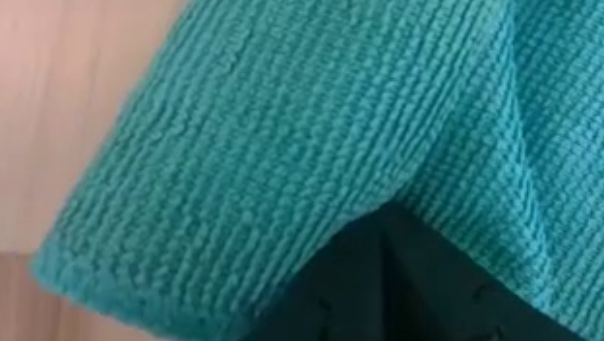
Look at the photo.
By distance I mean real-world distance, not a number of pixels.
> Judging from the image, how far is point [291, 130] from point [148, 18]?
The distance is about 3.1 centimeters.
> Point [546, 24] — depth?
The depth is 9.3 centimeters.
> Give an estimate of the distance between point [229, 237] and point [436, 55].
Close to 3.9 centimeters.
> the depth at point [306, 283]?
Somewhere near 7.6 centimeters.
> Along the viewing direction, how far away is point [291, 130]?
About 8.9 centimeters.
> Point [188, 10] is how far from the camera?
That's 8.9 centimeters.
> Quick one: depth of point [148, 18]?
About 9.8 centimeters from the camera.
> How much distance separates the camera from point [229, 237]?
Maybe 8.9 centimeters.
